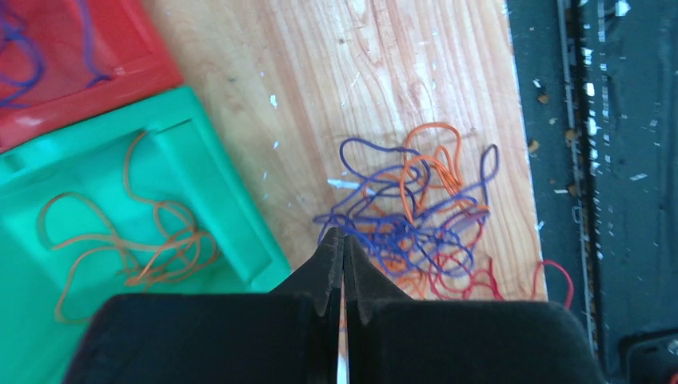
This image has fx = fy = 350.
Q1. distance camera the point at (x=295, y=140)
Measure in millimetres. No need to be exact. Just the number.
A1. 210

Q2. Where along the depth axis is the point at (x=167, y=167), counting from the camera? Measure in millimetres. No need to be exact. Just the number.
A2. 212

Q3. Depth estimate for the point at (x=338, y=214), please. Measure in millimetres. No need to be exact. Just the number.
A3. 229

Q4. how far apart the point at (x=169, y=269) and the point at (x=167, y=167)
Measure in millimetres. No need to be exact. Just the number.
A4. 73

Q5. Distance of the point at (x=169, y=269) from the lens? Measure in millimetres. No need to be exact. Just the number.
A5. 237

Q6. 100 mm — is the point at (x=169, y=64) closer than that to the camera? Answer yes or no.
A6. No

